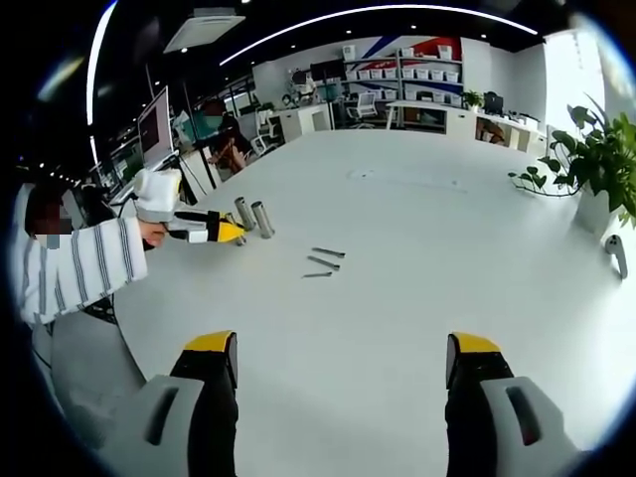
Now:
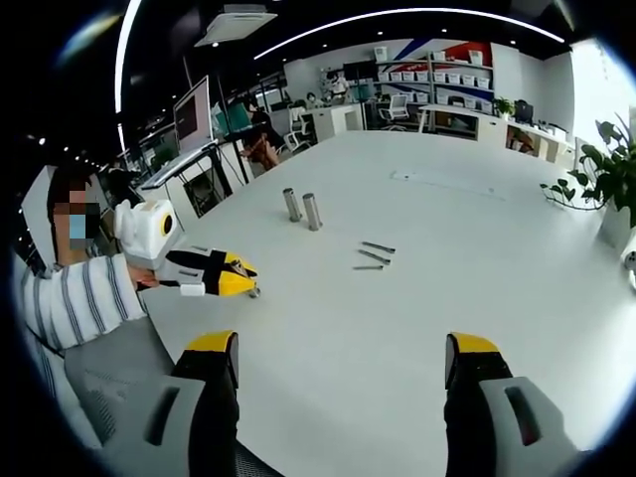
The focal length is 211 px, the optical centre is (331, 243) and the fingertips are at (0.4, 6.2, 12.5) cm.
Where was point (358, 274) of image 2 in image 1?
[306, 282]
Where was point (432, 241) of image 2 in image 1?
[387, 242]
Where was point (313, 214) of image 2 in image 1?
[263, 222]
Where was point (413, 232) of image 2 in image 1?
[369, 232]
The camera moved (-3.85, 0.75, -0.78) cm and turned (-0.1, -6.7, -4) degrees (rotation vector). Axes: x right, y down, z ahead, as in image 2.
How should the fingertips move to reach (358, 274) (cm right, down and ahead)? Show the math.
Same point in image 1: (306, 282)
Lens distortion: small
With the camera's turn undone = (306, 282) rotated by (0.1, 6.7, 4) degrees = (328, 280)
Shift in x = 328 − 358 = -30 px
Pixels from centre = 328 − 331 = -3 px
Depth = (focal length × move right − pixels from centre × move ahead) / shift = (211 × (-3.85) − (-3) × (-0.78)) / (-30) = (-812.35 − 2.34) / (-30) = -814.69 / (-30) = 27.2 cm
Right of the camera = (x − centre x) × depth / focal length = (358 − 331) × 27.2 / 211 = 3.5 cm
Down from the camera = (y − centre y) × depth / focal length = (274 − 243) × 27.2 / 211 = 4.0 cm
From the fingertips = (right, down, depth) − fingertips = (3.5, 4.0, 27.2) − (0.4, 6.2, 12.5) = (3.1, -2.2, 14.7) cm
Between the fingers? no
